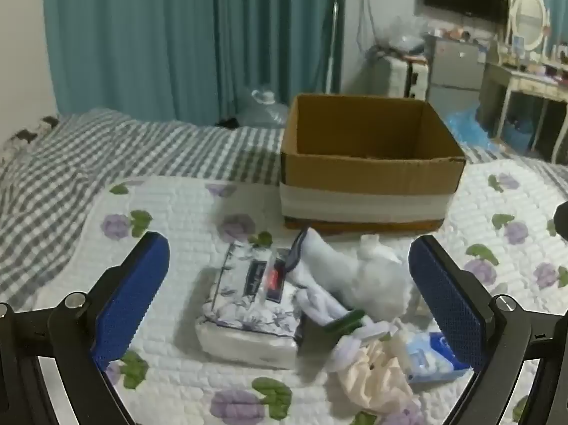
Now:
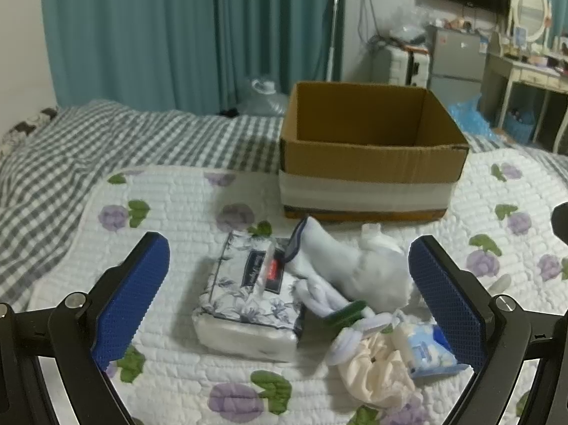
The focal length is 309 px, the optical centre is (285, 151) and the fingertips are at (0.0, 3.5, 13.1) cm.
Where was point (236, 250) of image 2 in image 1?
[237, 260]
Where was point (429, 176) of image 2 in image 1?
[427, 188]
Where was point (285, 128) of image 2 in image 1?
[286, 141]
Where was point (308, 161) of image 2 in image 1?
[308, 173]
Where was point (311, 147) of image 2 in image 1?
[311, 159]
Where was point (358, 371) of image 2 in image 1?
[357, 377]
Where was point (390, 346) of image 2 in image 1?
[388, 353]
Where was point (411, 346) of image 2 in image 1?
[409, 353]
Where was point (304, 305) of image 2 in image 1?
[305, 313]
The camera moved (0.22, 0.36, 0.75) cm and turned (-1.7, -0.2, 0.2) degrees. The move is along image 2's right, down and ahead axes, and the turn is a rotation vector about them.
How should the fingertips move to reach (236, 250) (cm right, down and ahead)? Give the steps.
In image 1: (237, 260)
Lens distortion: small
Corrected for the turn = (237, 260) rotated by (1.7, 0.2, -0.2) degrees = (239, 250)
Disparity in x = 239 - 236 = 3 px, too small to triangulate
Estimated depth ~ 28.2 cm
Right of the camera ~ -4.7 cm
Down from the camera ~ 9.4 cm
From the fingertips = (right, down, depth) - fingertips = (-4.7, 9.4, 28.2) - (0.0, 3.5, 13.1) = (-4.7, 5.9, 15.1) cm
Is that point where the fingertips would close? no
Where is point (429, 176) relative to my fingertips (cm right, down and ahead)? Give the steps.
In image 1: (427, 188)
Lens distortion: too large to triangulate
Estimated depth ~ 31.9 cm
Right of the camera ~ 16.1 cm
Down from the camera ~ 2.8 cm
From the fingertips = (right, down, depth) - fingertips = (16.1, 2.8, 31.9) - (0.0, 3.5, 13.1) = (16.1, -0.7, 18.8) cm
Is that point where the fingertips would close? no
